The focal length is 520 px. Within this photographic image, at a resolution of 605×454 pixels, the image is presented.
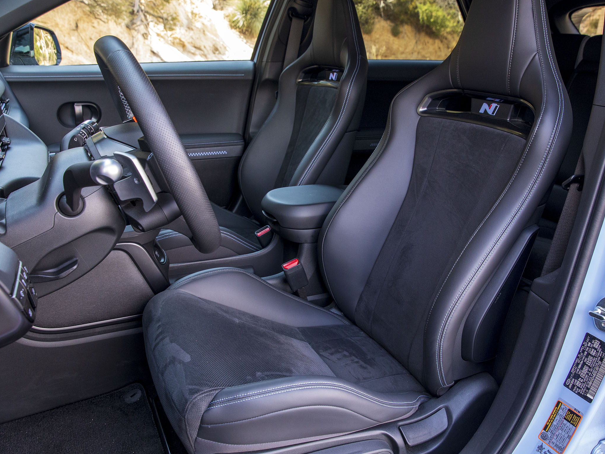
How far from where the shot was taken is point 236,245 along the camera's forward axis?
193 centimetres

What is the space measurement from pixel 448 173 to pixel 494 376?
1.67ft

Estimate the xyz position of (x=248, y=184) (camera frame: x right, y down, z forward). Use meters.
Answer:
(-0.25, -0.20, 2.42)

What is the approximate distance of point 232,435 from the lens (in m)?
0.96

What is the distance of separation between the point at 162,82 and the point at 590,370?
85.7 inches

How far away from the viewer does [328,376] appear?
3.38 ft

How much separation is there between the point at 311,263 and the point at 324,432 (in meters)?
0.74

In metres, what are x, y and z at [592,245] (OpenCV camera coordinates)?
(0.50, 0.03, 0.86)

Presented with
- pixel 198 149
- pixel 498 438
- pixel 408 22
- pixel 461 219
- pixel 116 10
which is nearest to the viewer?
pixel 498 438

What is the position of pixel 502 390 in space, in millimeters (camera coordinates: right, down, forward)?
(423, 344, 1068)

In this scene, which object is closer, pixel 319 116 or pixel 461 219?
pixel 461 219

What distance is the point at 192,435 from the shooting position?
0.98 m

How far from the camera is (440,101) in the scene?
1.38 m

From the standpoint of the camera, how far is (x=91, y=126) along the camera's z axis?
5.90ft

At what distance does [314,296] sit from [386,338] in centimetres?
40

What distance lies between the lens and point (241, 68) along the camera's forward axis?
2.63 m

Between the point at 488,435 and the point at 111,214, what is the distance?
3.04ft

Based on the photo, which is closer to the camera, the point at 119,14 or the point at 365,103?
the point at 365,103

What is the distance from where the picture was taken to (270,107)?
2.61 m

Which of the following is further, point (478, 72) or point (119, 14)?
point (119, 14)

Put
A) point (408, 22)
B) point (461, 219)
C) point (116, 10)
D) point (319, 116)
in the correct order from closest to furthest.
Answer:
point (461, 219)
point (319, 116)
point (116, 10)
point (408, 22)

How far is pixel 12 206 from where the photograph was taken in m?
1.09

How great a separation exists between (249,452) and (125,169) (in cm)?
59
